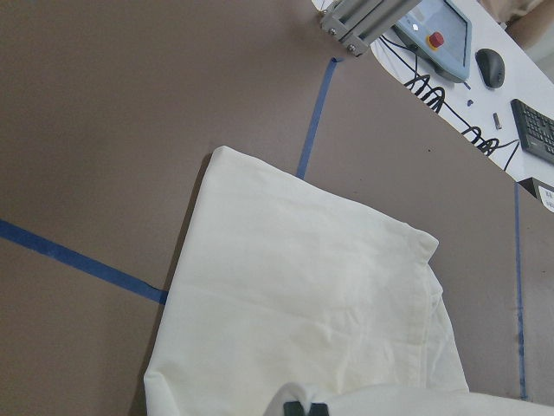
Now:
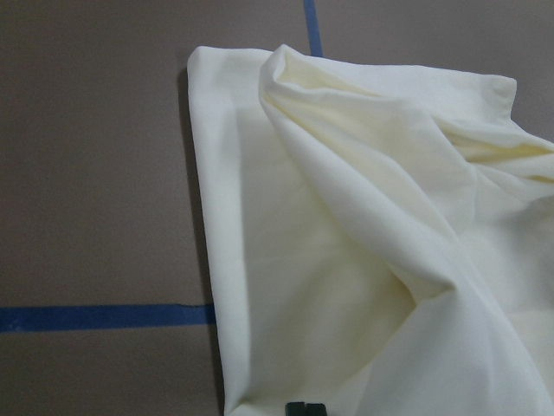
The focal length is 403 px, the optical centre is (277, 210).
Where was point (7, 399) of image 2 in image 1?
[30, 290]
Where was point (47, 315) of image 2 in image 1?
[71, 255]
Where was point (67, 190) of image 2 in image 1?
[112, 191]
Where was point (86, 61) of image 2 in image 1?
[155, 123]
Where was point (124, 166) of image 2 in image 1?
[150, 191]
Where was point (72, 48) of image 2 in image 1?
[151, 113]
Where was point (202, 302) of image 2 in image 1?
[160, 288]
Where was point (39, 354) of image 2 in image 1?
[57, 274]
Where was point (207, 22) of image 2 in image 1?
[238, 125]
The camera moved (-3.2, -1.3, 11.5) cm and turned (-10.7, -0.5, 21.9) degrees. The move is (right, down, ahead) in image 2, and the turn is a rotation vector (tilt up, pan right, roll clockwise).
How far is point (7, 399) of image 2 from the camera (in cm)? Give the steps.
Match in image 1: (30, 290)
Lens distortion: small
Corrected for the turn = (30, 290) rotated by (10.7, 0.5, -21.9) degrees = (76, 297)
Shift in y = 297 - 399 = -102 px
Pixels from centre = 297 - 210 = 87 px
Depth = (focal length * move down - pixels from centre * move ahead) / shift = (403 * (-1.3) - 87 * 11.5) / (-102) = (-523.9 - 1000.5) / (-102) = -1524.4 / (-102) = 14.9 cm
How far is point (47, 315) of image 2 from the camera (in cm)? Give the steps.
Match in image 1: (71, 255)
Lens distortion: small
Corrected for the turn = (71, 255) rotated by (10.7, 0.5, -21.9) degrees = (96, 252)
Shift in y = 252 - 315 = -63 px
Pixels from centre = 252 - 210 = 42 px
Depth = (focal length * move down - pixels from centre * move ahead) / shift = (403 * (-1.3) - 42 * 11.5) / (-63) = (-523.9 - 483) / (-63) = -1006.9 / (-63) = 16.0 cm
